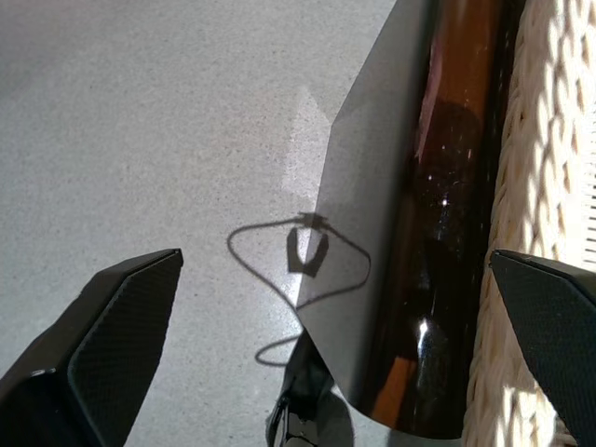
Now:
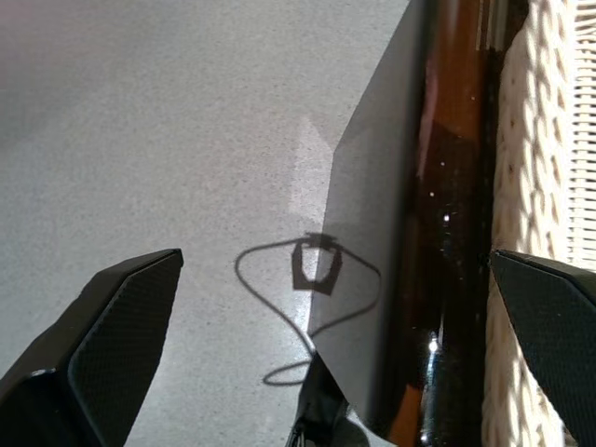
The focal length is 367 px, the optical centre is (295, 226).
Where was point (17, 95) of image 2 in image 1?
out of view
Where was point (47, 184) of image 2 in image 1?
[33, 146]
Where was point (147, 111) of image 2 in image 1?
[139, 73]
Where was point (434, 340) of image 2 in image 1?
[427, 316]
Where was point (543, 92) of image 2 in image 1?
[568, 46]
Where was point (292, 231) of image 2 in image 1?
[285, 204]
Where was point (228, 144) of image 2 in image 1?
[223, 112]
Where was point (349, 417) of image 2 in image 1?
[334, 391]
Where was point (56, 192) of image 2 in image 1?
[42, 154]
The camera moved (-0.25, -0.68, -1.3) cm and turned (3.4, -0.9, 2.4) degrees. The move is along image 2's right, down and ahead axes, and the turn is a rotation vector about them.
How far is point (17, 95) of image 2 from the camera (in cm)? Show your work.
Match in image 1: out of view, so can't triangulate
Estimated depth ≈ 65.6 cm
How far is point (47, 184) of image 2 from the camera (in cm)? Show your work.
Match in image 1: (33, 146)
Lens distortion: small
Without the rotation = (33, 146) rotated by (-3.4, 0.9, -2.4) degrees = (42, 180)
Shift in x = 42 − 47 = -5 px, too small to triangulate
Estimated depth ≈ 62.1 cm
